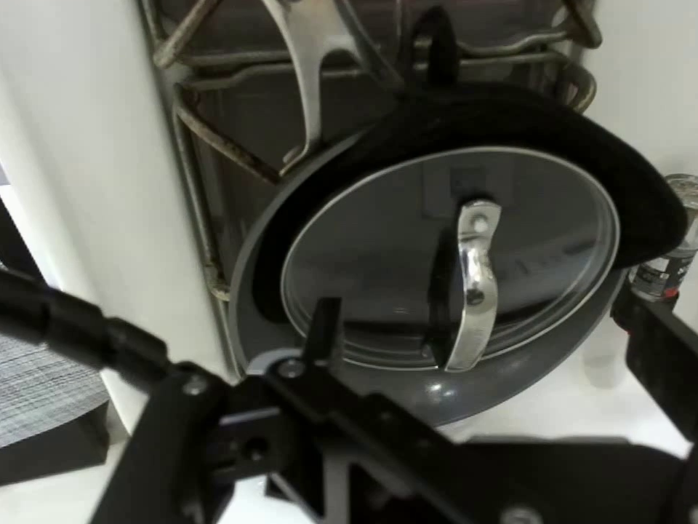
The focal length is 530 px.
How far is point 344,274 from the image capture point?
0.854 feet

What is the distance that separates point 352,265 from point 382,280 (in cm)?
2.1

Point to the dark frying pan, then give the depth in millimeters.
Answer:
(425, 397), 313 millimeters

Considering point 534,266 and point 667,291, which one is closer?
point 534,266

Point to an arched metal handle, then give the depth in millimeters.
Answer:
(477, 292), 227 millimeters

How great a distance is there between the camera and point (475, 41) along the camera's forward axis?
27.1cm

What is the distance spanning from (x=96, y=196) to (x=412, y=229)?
159 millimetres

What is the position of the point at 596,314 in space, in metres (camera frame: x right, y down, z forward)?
(0.140, 0.030, 0.293)

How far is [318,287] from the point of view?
10.40 inches

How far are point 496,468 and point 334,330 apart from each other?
6.7 cm

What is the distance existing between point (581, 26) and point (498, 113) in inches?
4.67

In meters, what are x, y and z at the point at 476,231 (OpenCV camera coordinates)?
(0.054, -0.013, 0.223)

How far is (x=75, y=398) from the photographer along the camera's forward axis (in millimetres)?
572

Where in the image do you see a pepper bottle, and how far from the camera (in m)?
(664, 277), 0.355 m

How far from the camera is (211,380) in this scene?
111 mm

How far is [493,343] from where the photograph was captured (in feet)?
1.023

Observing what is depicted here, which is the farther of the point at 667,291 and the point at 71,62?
the point at 667,291

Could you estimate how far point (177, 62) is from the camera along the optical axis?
0.810ft

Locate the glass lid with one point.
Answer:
(382, 255)

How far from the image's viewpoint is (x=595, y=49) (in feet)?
0.931

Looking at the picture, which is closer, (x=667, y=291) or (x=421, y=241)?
(x=421, y=241)
